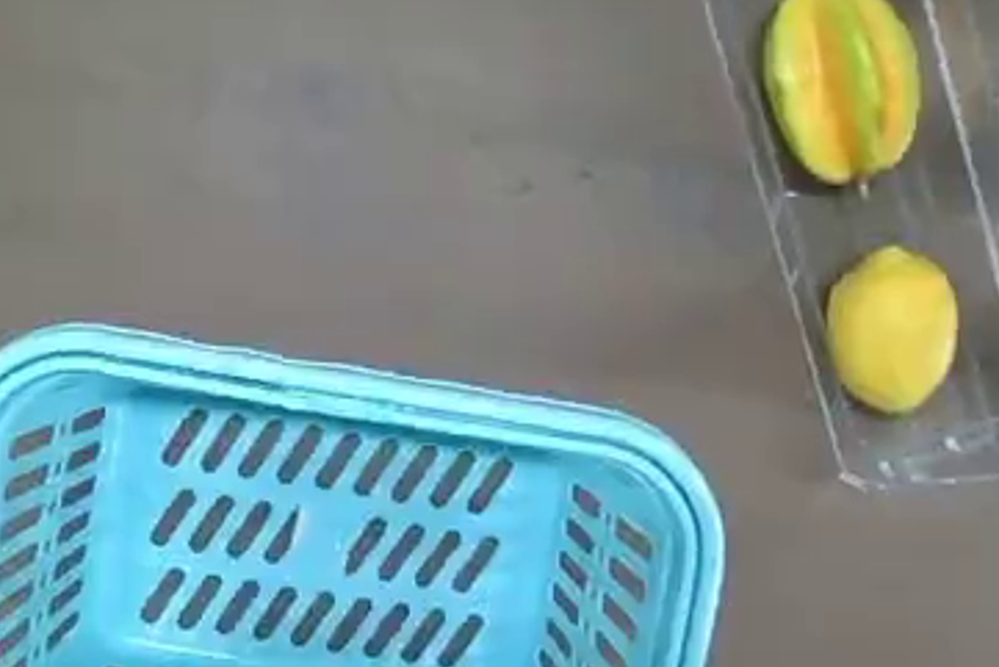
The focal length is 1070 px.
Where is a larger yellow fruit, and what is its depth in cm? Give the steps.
Location: (842, 78)
Edge pixels: (770, 99), (914, 51)
Apparent size = sqrt((914 - 770)^2 + (99 - 51)^2) = 152 px
Physical size ≈ 7.1 cm
Distance = focal length * physical size / apparent size = 1070 * 7.1 / 152 = 50.0 cm
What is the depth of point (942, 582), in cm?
62.3
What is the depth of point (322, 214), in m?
0.59
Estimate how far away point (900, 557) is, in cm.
62.0
